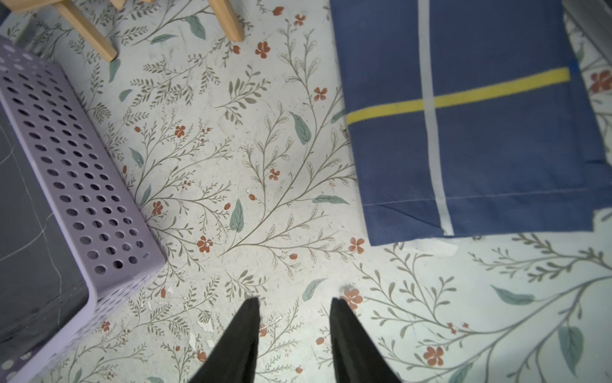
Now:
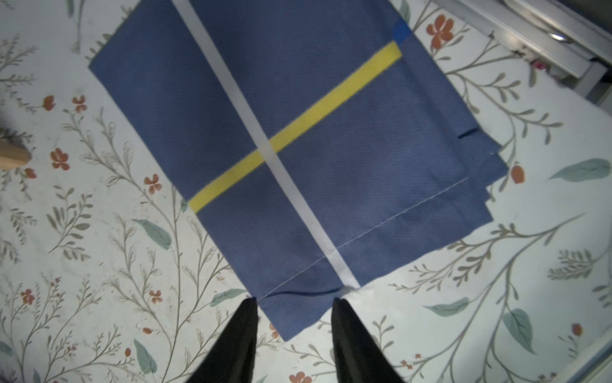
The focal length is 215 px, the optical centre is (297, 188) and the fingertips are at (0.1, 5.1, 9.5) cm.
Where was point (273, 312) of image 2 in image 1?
[376, 218]
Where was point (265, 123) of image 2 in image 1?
[437, 85]
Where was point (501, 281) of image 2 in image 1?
[571, 296]
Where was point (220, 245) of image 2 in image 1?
[358, 153]
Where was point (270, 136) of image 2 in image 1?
[436, 95]
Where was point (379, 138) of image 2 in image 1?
[522, 132]
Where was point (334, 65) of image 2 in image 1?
[512, 66]
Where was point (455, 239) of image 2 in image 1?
[550, 233]
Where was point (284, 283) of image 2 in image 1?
[394, 202]
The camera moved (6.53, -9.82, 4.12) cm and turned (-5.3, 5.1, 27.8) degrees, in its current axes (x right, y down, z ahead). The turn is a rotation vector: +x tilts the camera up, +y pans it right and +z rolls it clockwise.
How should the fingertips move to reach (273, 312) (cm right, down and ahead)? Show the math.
Same point in image 1: (376, 218)
Lens distortion: small
Without the rotation = (376, 218) rotated by (5.3, -5.1, -27.8) degrees = (356, 164)
Disparity in y = 164 - 312 = -148 px
Pixels from centre = 164 - 188 = -24 px
Depth = (focal length · move down - pixels from centre · move ahead) / disparity = (215 · (-9.82) - (-24) · 4.12) / (-148) = (-2111.3 - (-98.88)) / (-148) = -2012.42 / (-148) = 13.6 cm
Right of the camera ≈ -1.5 cm
Down from the camera ≈ 7.3 cm
Offset = (right, down, depth) - fingertips = (-1.5, 7.3, 13.6) - (0.1, 5.1, 9.5) = (-1.6, 2.2, 4.1) cm
Between the fingers? no
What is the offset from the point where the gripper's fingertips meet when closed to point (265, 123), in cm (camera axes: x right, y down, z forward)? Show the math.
Same point in image 1: (437, 85)
Lens distortion: small
Without the rotation = (437, 85) rotated by (5.3, -5.1, -27.8) degrees = (351, 14)
Disparity in y = 14 - 123 = -109 px
Pixels from centre = 14 - 188 = -174 px
Depth = (focal length · move down - pixels from centre · move ahead) / disparity = (215 · (-9.82) - (-174) · 4.12) / (-109) = (-2111.3 - (-716.88)) / (-109) = -1394.42 / (-109) = 12.8 cm
Right of the camera ≈ -1.9 cm
Down from the camera ≈ -3.6 cm
Offset = (right, down, depth) - fingertips = (-1.9, -3.6, 12.8) - (0.1, 5.1, 9.5) = (-2.0, -8.7, 3.3) cm
Between the fingers? no
